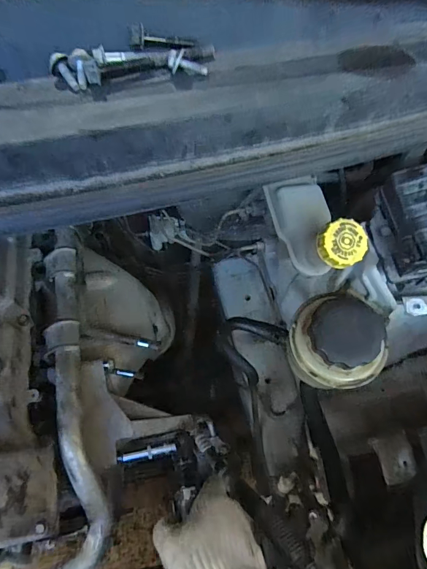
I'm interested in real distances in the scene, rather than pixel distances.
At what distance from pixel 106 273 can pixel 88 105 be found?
0.377m

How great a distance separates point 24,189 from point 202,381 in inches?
24.00

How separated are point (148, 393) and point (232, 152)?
57.4 cm

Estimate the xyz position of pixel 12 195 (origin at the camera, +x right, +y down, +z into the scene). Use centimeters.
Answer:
(-13.3, -5.9, 25.3)

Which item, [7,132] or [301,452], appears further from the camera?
[301,452]

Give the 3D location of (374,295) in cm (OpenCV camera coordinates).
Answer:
(18.7, 1.2, 44.5)

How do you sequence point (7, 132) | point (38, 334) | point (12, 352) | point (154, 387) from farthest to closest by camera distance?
point (154, 387) > point (38, 334) > point (12, 352) > point (7, 132)

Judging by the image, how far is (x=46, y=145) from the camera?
23.2 centimetres

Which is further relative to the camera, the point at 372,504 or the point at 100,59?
the point at 372,504

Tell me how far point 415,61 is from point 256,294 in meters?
0.549

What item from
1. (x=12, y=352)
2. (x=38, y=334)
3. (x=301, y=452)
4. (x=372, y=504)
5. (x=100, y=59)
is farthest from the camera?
(x=301, y=452)

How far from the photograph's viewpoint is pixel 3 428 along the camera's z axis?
15.76 inches

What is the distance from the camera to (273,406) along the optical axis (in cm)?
69.5

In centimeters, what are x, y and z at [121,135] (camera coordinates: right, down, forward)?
(-5.7, -9.2, 23.7)

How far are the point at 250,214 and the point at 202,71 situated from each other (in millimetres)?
270

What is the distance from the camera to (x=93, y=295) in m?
0.568

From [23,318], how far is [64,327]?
60mm

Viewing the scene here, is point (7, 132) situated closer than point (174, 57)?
Yes

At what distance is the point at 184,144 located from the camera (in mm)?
256

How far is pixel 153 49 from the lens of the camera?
266mm

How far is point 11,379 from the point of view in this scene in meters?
0.428

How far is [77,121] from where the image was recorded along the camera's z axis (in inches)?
9.39

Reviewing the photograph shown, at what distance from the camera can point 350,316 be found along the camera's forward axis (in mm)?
378
